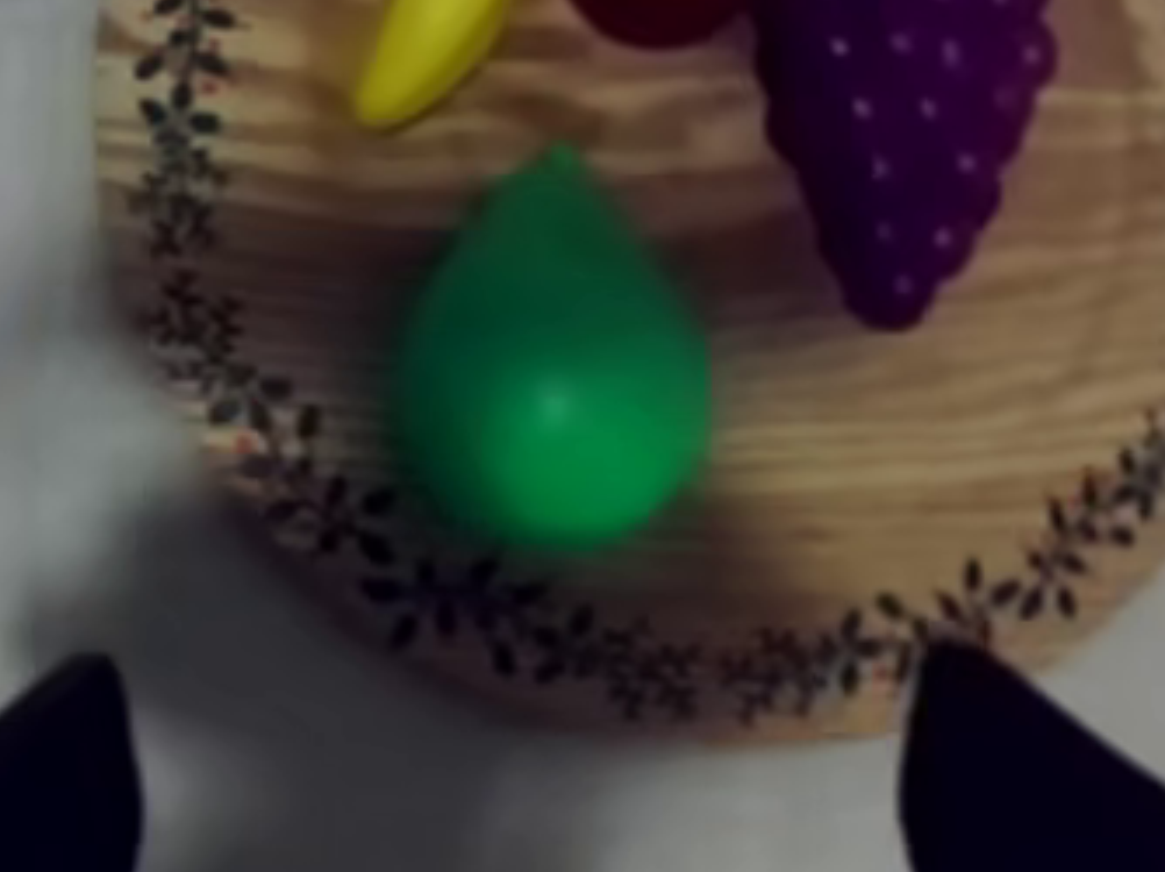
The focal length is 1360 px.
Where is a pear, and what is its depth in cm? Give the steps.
Pixel: (549, 423)
Opposite edges: (449, 251), (647, 520)
Apparent span = √((647 - 449)² + (520 - 251)²) = 334 px
Physical span ≈ 6.3 cm
Distance from the camera = focal length · physical span / apparent span = 1360 · 6.3 / 334 = 25.7 cm
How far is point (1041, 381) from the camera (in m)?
0.314
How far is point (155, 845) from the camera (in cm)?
27.8
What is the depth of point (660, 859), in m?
0.298
